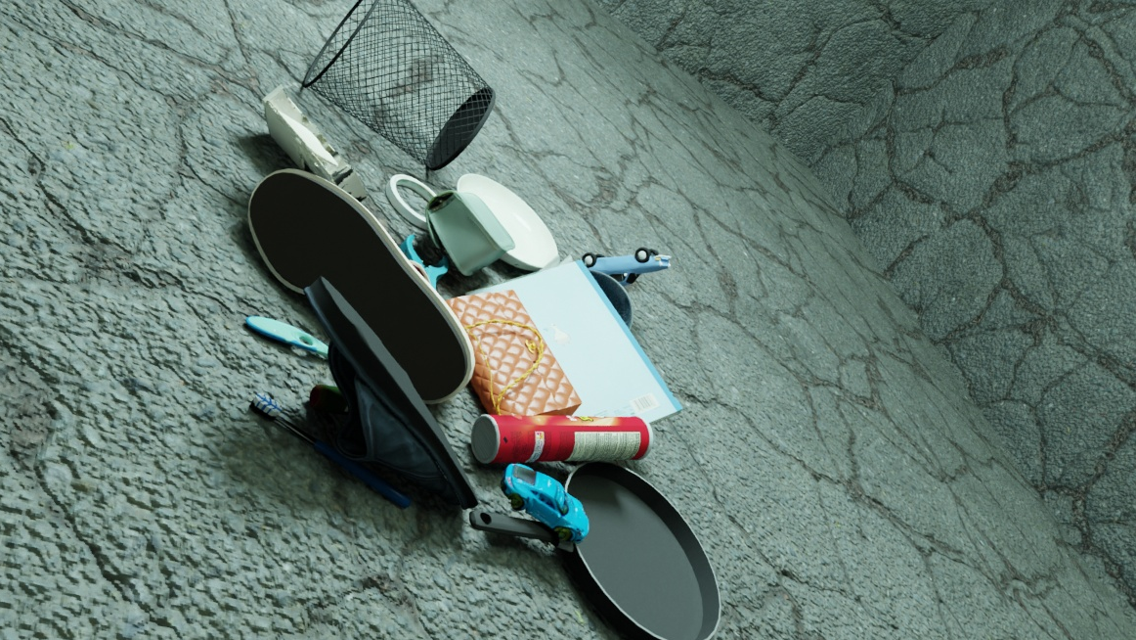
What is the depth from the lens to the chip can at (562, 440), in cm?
97.7
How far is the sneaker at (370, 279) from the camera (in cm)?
94.5
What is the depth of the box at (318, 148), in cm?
100.7
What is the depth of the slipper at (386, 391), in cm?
79.5
